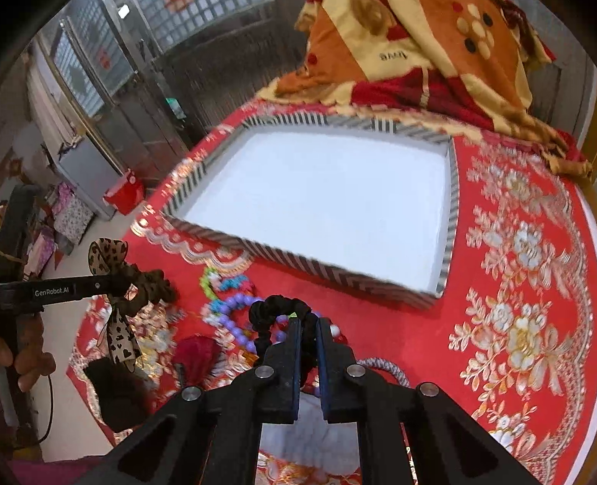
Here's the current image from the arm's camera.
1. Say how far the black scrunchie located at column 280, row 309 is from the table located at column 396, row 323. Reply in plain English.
It's about 10.1 cm.
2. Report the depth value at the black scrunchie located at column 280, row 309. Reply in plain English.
I'd say 14.4 cm.
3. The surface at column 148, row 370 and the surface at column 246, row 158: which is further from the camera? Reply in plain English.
The surface at column 246, row 158 is the more distant one.
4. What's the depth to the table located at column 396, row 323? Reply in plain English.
It's 17.4 cm away.
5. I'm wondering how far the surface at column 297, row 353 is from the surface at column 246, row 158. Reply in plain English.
They're about 33.1 cm apart.
